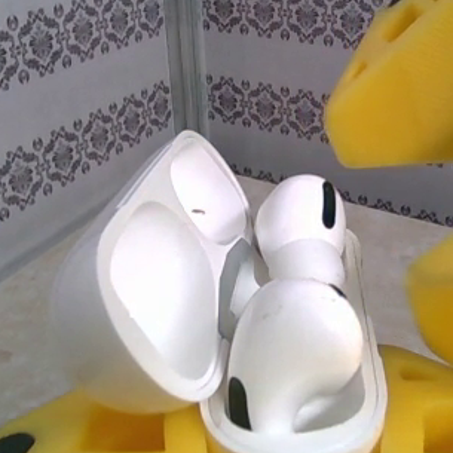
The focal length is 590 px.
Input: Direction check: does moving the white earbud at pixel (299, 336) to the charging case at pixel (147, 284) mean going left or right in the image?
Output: left
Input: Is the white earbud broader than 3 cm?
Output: no
